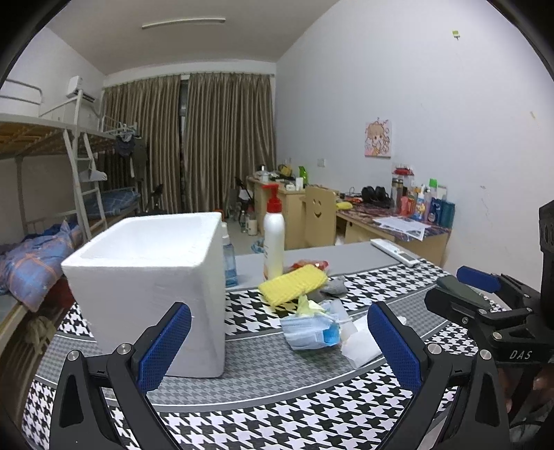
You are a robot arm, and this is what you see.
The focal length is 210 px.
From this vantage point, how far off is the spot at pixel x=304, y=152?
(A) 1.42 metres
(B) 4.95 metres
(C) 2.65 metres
C
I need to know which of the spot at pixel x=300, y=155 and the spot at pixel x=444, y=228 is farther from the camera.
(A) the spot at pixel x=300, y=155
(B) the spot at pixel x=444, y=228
A
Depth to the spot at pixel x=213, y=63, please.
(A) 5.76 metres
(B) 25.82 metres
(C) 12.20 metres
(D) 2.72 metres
D
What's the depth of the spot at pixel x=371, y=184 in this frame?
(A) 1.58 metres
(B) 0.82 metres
A
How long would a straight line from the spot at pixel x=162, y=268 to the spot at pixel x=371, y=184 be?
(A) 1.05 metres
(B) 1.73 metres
B
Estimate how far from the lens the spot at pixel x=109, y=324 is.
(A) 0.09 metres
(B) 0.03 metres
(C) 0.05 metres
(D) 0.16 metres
D
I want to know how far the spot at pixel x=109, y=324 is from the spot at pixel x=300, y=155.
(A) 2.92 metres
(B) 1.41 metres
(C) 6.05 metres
A
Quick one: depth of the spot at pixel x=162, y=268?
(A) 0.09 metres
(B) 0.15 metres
B
